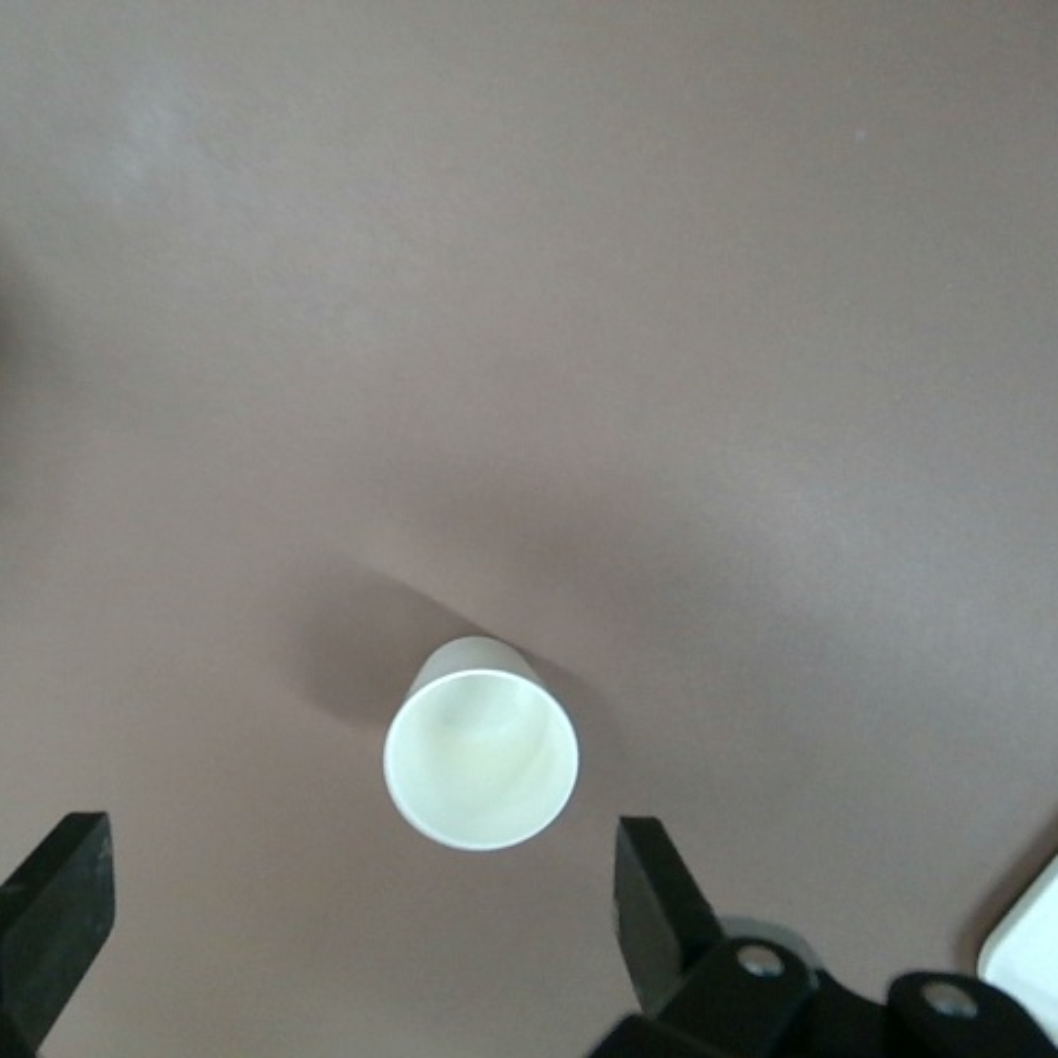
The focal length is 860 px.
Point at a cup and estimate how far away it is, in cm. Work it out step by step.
Pixel: (461, 799)
Opposite edges: (436, 840), (530, 668)
Size in pixels = √((530 − 436)² + (840 − 668)²) = 196 px
True size ≈ 7.9 cm
Distance = focal length × true size ÷ size in pixels = 860 × 7.9 ÷ 196 = 34.7 cm
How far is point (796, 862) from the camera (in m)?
0.44
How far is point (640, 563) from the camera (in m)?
0.41
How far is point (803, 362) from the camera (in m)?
0.39
